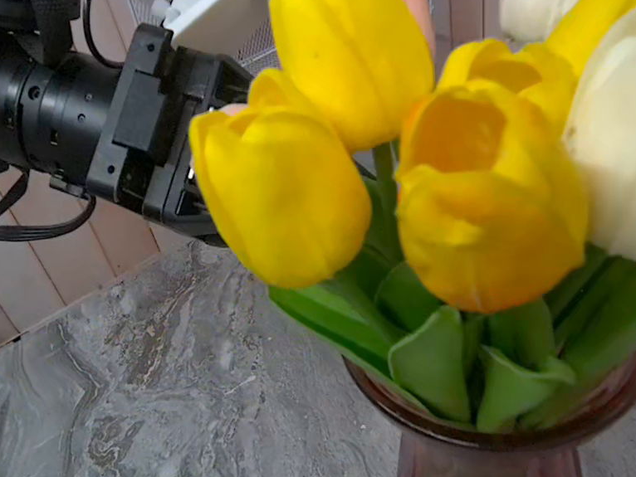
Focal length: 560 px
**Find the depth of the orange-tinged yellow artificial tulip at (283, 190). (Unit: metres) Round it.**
The orange-tinged yellow artificial tulip at (283, 190) sits about 0.11 metres away.

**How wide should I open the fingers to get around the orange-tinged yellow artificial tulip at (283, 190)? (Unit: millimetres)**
I'd put it at 31 millimetres.

